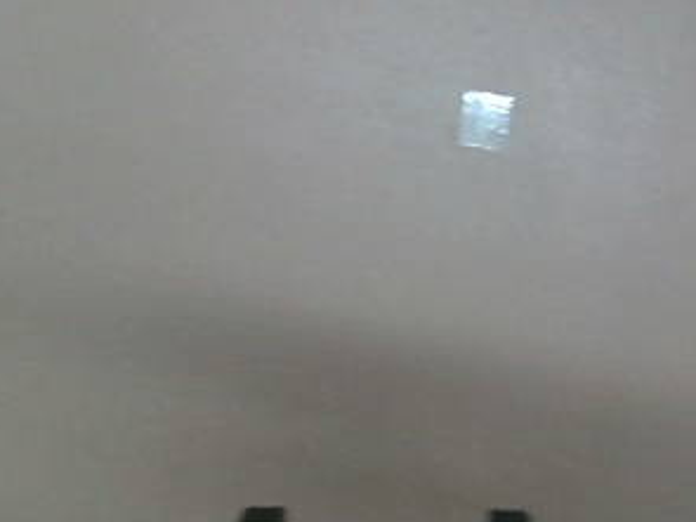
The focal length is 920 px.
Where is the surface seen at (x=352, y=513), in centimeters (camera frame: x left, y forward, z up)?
(-0.4, 51.1, -13.8)

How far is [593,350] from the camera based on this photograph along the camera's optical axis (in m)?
0.486

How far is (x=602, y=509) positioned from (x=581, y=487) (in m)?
0.016

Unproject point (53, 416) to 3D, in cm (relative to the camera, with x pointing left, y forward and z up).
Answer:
(16.1, 52.9, -8.5)

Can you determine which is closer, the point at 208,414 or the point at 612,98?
the point at 612,98

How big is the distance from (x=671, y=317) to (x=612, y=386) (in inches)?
1.92

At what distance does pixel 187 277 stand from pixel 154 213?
0.039 m

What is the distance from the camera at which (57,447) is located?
20.87 inches

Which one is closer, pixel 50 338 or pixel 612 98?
pixel 612 98

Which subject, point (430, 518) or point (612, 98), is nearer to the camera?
point (612, 98)

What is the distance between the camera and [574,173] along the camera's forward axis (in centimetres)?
47.9

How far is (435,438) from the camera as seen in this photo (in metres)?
0.501

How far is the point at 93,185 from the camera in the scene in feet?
1.688

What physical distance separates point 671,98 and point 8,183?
1.192ft

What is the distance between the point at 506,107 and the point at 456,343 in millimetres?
130

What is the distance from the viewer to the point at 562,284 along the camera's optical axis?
48.5 centimetres

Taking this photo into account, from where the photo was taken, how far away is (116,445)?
20.68 inches

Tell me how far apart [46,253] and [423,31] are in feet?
0.787

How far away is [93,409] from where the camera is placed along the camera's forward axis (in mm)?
525

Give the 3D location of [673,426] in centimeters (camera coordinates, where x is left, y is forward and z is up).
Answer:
(-17.6, 48.3, -8.9)

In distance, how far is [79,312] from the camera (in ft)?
1.712
